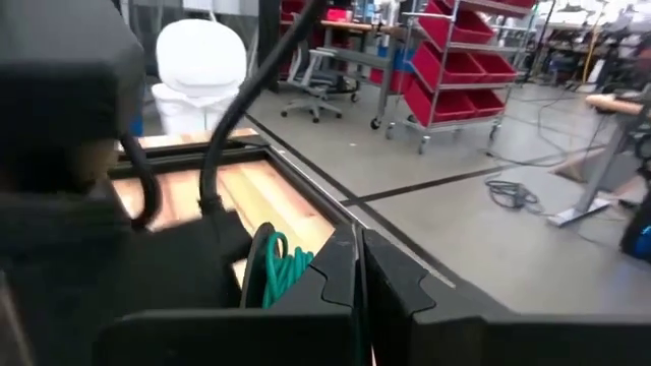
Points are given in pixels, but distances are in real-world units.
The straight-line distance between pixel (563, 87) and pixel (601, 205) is 4.07m.
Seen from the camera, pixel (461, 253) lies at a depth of 1.70m.
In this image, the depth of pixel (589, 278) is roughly 1.62m.
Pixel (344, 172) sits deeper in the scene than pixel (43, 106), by 2.37m.
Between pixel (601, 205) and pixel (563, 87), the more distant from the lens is pixel (563, 87).
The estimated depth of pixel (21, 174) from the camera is 0.10m.
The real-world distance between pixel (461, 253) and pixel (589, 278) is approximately 0.62m.
